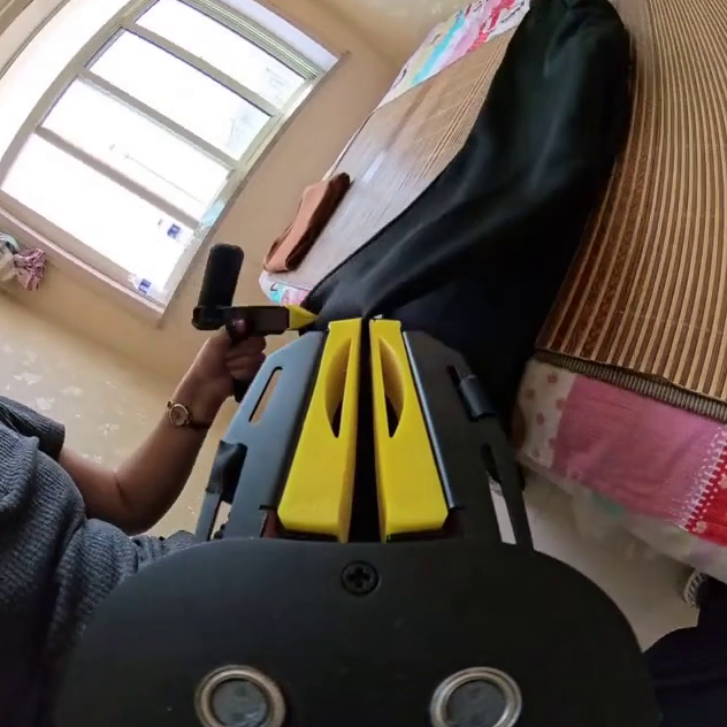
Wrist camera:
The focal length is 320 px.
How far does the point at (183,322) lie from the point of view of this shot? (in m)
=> 1.501 metres
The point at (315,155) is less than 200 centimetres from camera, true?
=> yep
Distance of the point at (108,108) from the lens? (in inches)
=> 42.2 inches
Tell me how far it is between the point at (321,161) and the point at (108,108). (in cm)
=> 132.6 centimetres
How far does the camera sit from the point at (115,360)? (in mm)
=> 1323 millimetres
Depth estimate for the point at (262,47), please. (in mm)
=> 1286 millimetres
